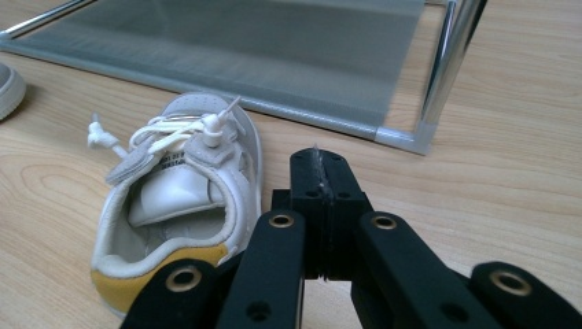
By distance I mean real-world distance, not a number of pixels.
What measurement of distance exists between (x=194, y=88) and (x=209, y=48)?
0.253 feet

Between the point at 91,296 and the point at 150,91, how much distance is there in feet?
0.587

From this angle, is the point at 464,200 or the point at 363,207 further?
the point at 464,200

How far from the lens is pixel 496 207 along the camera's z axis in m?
0.172

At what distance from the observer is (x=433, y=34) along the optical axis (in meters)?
0.303

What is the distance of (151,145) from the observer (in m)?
0.134

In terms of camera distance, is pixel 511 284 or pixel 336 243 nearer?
pixel 511 284

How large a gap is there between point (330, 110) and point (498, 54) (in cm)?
18.1

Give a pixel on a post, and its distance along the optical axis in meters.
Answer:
(438, 76), 0.158 meters

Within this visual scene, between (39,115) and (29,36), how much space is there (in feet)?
0.588

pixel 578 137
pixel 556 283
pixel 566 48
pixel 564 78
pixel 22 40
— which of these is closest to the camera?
pixel 556 283

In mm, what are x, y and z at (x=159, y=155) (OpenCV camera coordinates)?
(-59, -4, 135)

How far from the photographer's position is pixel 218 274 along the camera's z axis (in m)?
0.060

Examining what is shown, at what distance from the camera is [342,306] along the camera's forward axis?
14.1 centimetres

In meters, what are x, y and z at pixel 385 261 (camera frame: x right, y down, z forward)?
(0.019, 0.019, 0.058)

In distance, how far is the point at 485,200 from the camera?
17.5cm

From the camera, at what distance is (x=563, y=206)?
170 mm

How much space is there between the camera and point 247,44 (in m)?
0.309
